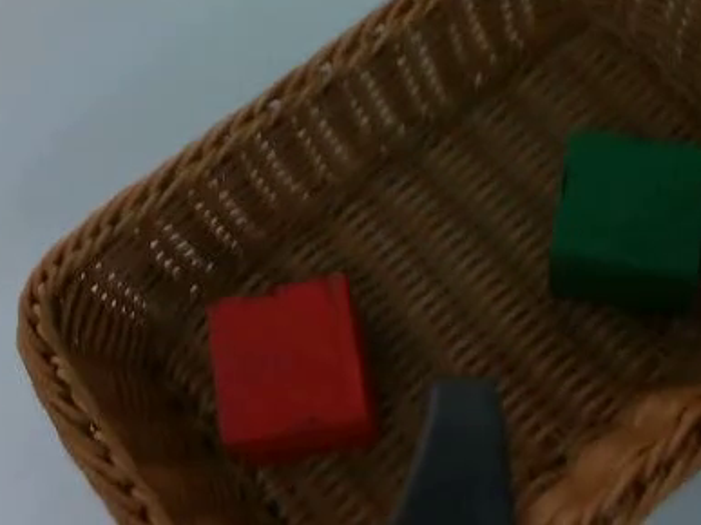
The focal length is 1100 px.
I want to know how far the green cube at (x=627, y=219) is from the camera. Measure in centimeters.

Approximately 37.1 centimeters.

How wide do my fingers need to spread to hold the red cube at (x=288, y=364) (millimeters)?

Close to 50 millimeters.

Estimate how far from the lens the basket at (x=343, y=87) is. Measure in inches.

It's roughly 16.3 inches from the lens.

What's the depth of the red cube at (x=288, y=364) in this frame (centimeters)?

36.5 centimeters from the camera.

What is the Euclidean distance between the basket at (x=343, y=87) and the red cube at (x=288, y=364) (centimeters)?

Somewhere around 10.8 centimeters.

